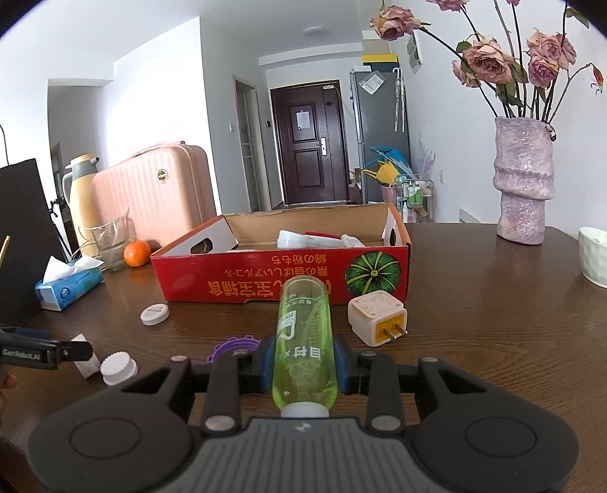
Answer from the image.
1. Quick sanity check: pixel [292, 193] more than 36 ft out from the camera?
No
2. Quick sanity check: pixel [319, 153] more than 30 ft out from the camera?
No
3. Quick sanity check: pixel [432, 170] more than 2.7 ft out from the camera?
Yes
